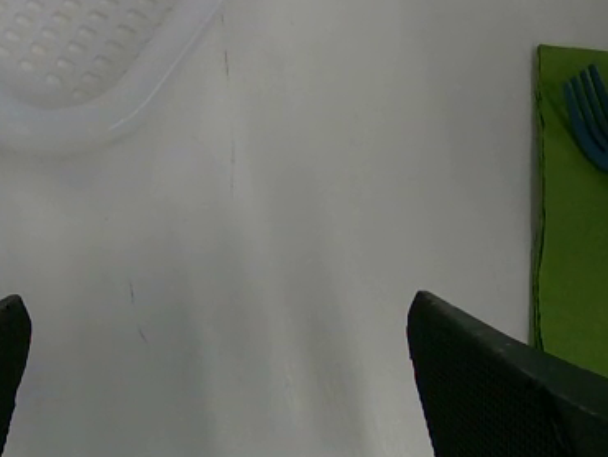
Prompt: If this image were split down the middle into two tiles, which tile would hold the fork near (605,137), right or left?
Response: right

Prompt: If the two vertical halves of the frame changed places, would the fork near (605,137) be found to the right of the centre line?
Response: no

